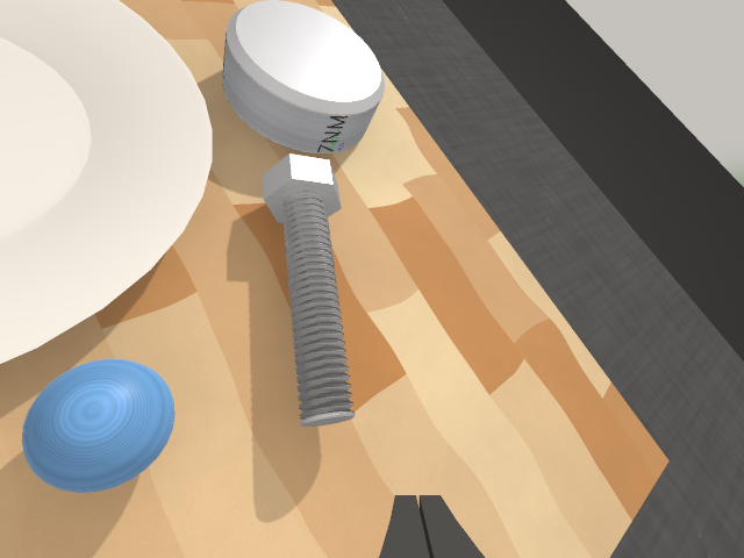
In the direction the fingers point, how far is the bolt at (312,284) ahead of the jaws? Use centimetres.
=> 6.0 cm more.
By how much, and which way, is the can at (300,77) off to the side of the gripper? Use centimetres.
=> 4.6 cm to the left, more or less.
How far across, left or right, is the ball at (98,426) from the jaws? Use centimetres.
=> Roughly 7.8 cm to the left.
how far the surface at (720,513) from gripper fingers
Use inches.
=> Distance is 8.6 in.
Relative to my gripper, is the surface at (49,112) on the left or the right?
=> It's left for the surface at (49,112).
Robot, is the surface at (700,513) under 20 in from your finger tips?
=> yes
